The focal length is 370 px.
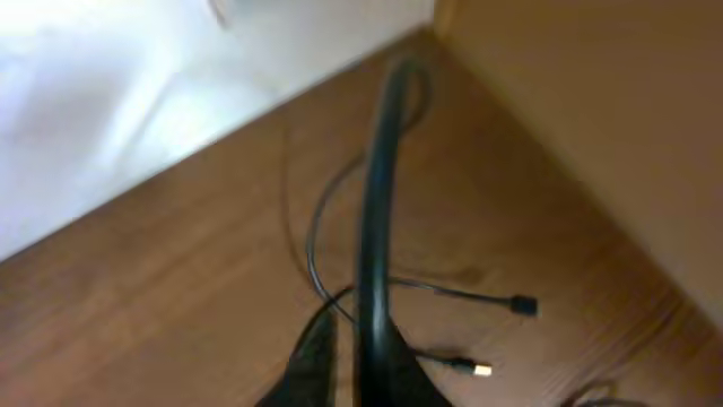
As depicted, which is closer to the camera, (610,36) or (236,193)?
(610,36)

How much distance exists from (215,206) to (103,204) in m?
0.118

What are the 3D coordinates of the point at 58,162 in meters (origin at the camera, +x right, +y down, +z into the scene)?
(-0.255, -0.034, 0.308)

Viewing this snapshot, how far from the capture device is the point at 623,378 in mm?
328

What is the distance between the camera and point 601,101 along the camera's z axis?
12.98 inches

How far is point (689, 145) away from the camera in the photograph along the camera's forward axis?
0.937 feet

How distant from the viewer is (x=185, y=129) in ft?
1.200

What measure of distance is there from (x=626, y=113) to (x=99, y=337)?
1.692 ft

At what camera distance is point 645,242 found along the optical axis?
369mm

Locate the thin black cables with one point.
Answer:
[514,302]

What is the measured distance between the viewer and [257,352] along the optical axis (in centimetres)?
33.4

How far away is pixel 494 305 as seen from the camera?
349 millimetres

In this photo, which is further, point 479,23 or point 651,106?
point 479,23

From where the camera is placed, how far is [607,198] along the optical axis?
38.1cm

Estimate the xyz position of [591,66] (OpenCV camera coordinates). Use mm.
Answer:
(205, -119, 320)

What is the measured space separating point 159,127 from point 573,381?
44.5 centimetres

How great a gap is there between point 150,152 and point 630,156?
0.457 m

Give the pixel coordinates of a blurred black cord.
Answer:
(379,192)
